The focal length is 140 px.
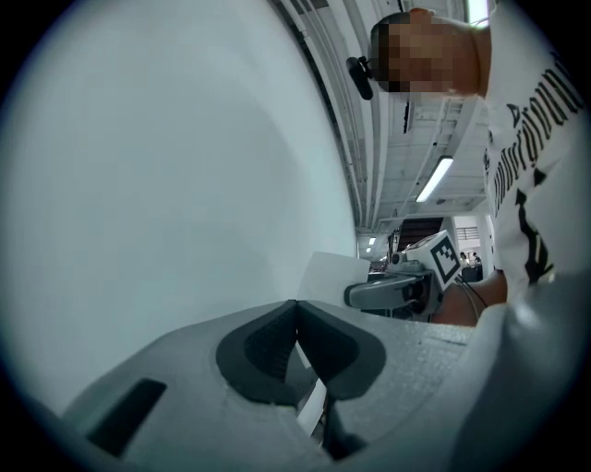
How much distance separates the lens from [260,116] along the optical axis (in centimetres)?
23.1

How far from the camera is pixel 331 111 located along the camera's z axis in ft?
3.42

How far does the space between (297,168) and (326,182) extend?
1.224 ft

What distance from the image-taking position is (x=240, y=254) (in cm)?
19.4

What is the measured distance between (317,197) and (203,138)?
46.0cm

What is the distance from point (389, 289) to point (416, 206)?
377.6 centimetres

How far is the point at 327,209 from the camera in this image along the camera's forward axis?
70.8 centimetres

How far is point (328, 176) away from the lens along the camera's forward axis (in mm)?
774

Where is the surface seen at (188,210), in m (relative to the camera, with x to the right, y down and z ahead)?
(-0.116, -0.026, 0.127)

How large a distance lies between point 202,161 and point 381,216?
426.6cm

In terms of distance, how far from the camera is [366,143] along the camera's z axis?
118.8 cm

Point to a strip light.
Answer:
(434, 180)

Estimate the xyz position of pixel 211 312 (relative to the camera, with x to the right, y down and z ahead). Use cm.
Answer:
(-10.4, 9.6, 14.1)

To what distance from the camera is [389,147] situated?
1.53 m

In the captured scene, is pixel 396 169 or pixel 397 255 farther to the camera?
pixel 396 169

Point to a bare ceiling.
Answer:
(388, 148)

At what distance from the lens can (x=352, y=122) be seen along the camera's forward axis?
3.495ft

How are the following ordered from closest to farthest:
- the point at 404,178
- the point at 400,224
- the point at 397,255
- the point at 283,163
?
the point at 397,255
the point at 283,163
the point at 404,178
the point at 400,224

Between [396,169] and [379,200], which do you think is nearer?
[396,169]
